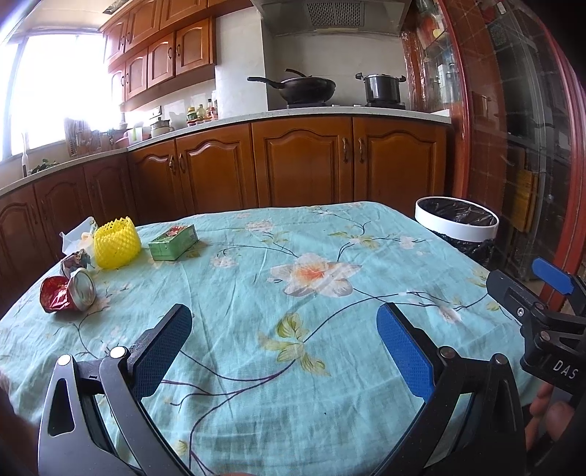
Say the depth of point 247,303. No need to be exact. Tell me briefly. 23 cm, roughly.
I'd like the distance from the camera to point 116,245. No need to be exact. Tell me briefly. It's roughly 31 cm from the lens.
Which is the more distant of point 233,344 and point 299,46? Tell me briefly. That would be point 299,46.
